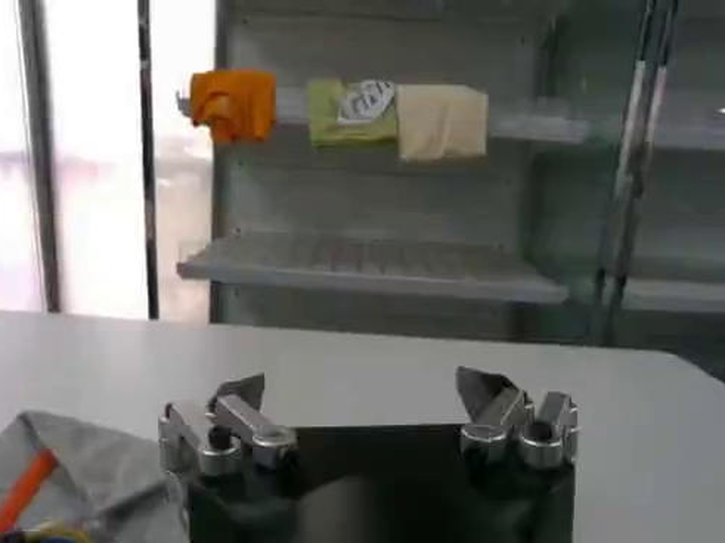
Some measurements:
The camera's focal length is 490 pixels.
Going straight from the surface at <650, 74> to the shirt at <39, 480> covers 1.10 metres.
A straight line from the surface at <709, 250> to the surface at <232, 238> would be 1.44 metres long.
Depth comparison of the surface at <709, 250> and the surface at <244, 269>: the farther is the surface at <709, 250>.
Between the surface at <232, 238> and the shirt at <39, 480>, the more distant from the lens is the surface at <232, 238>.
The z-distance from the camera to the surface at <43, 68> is 1.64 metres.
